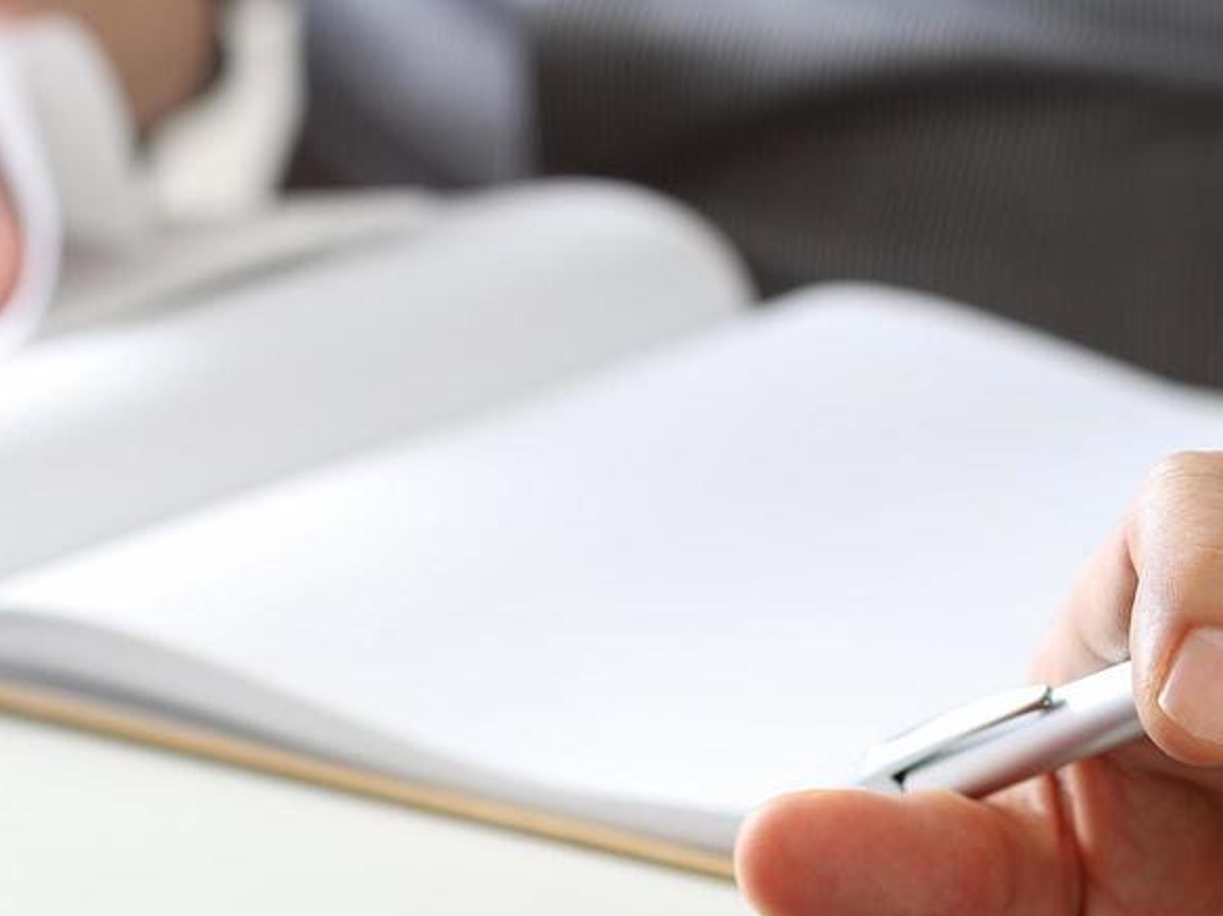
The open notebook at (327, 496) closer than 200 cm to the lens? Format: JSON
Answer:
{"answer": true}
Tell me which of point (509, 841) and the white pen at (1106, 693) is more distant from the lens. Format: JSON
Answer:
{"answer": "point (509, 841)"}
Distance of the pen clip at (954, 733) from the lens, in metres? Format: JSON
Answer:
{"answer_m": 0.568}
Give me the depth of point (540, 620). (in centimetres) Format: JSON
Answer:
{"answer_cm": 70.0}
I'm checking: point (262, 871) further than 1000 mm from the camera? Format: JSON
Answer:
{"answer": false}
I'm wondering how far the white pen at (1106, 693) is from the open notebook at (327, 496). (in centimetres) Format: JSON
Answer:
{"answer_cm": 23.4}
